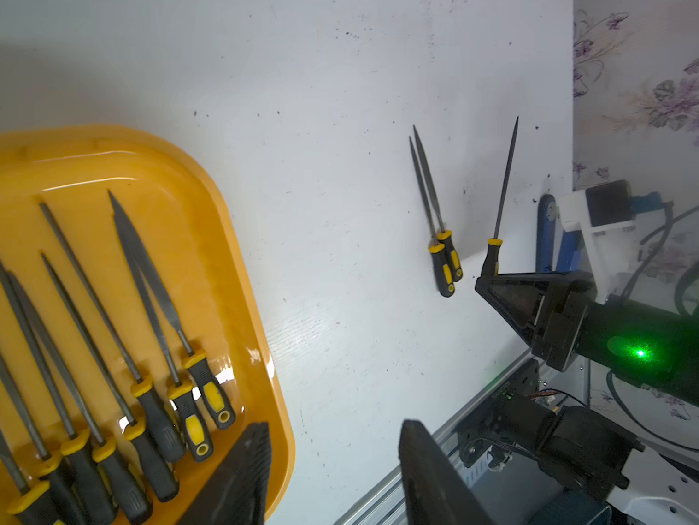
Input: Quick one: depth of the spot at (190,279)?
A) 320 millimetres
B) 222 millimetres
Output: B)
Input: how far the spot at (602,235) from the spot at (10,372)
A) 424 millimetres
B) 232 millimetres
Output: A)
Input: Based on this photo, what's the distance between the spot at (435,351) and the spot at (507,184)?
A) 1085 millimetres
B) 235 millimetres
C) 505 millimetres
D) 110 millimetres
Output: B)
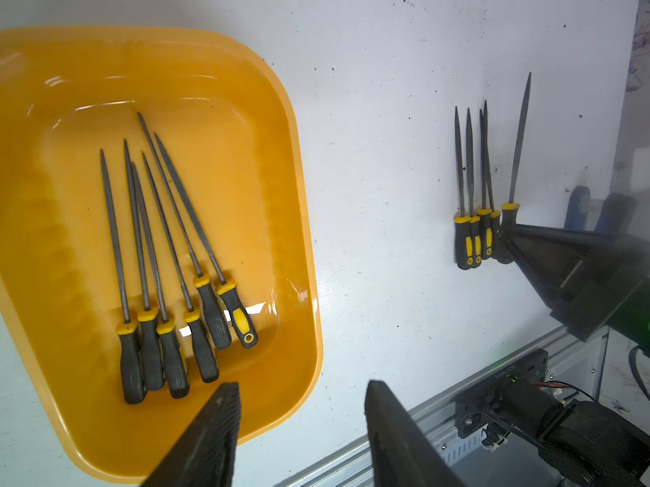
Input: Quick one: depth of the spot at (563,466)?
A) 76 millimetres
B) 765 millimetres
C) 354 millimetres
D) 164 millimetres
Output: C)
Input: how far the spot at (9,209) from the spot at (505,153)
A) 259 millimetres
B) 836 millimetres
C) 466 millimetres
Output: C)
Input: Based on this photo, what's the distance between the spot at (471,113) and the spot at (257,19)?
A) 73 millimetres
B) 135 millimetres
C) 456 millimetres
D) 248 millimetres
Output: D)
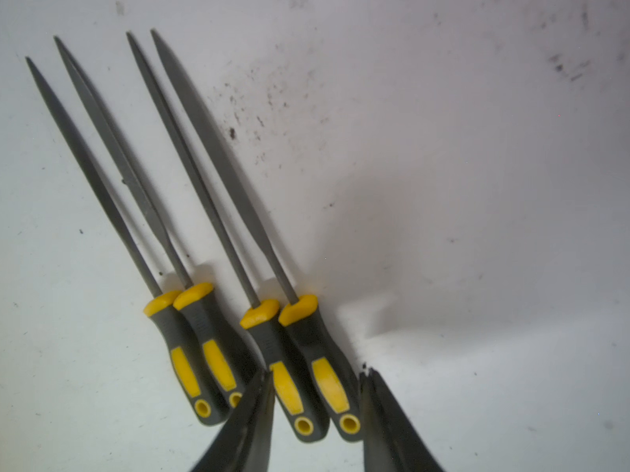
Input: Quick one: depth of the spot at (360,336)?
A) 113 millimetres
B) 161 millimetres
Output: A)
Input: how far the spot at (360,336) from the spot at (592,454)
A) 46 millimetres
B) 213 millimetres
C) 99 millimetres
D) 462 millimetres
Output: C)
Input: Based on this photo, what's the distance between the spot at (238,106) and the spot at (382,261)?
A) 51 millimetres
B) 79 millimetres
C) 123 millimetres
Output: B)
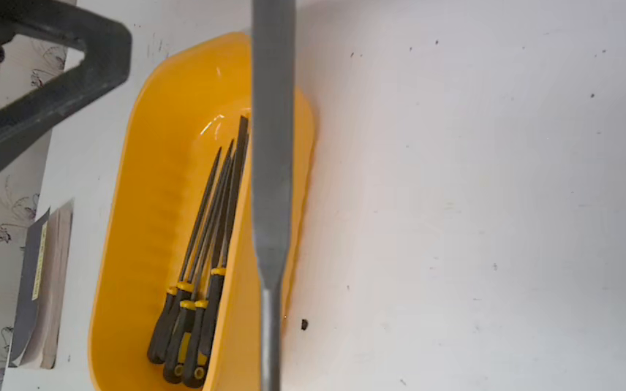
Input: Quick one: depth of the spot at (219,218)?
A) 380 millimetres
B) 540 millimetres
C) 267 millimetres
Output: A)
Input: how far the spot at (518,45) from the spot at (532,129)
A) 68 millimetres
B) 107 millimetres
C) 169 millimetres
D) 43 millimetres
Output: D)
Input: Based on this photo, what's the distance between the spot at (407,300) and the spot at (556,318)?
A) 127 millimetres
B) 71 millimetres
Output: B)
